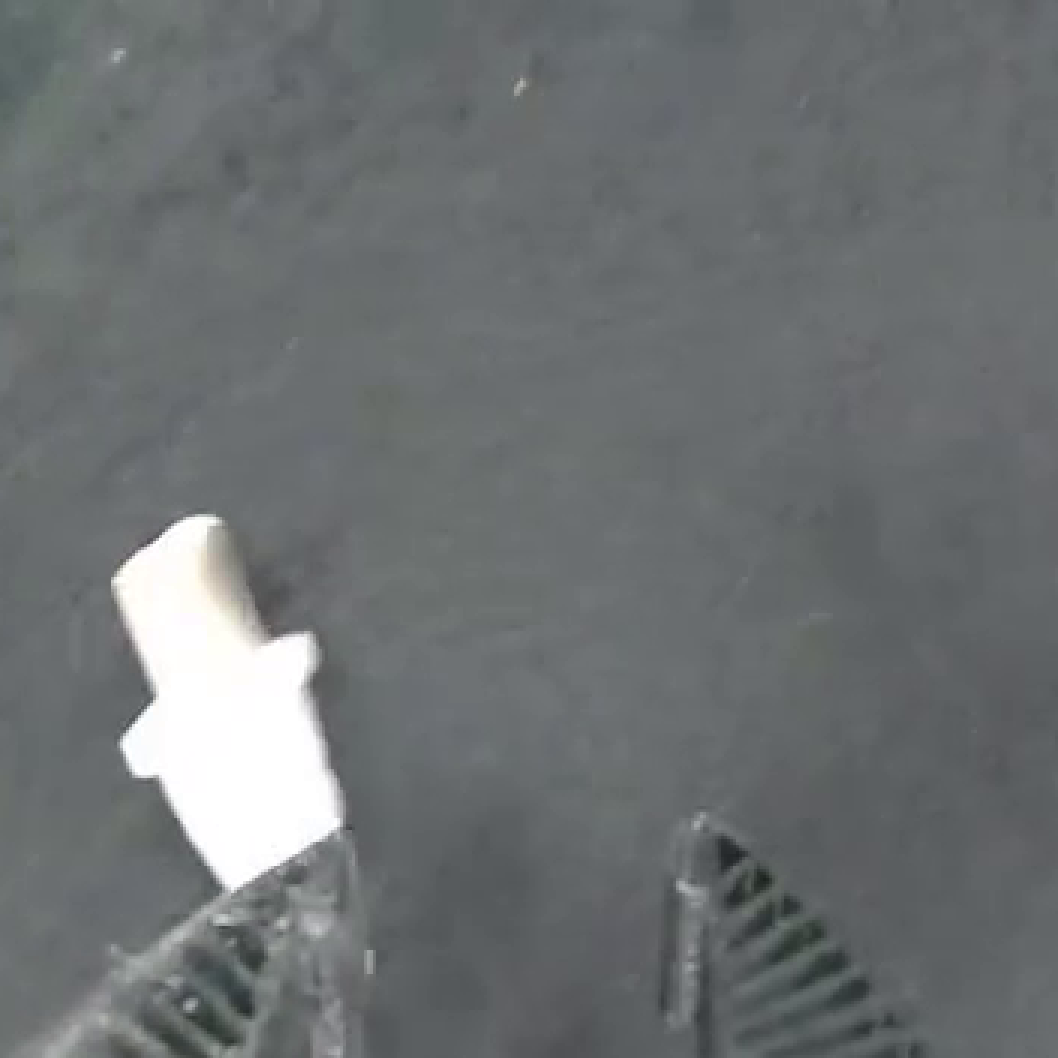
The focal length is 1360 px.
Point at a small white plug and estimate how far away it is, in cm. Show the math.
Pixel: (229, 722)
Endpoints: (134, 771), (310, 635)
Size in the image = √((310 - 134)² + (771 - 635)²) = 222 px
Physical size ≈ 2.4 cm
Depth = focal length · physical size / size in the image = 1360 · 2.4 / 222 = 14.7 cm
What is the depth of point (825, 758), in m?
0.171
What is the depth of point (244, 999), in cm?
10.8
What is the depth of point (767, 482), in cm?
16.4
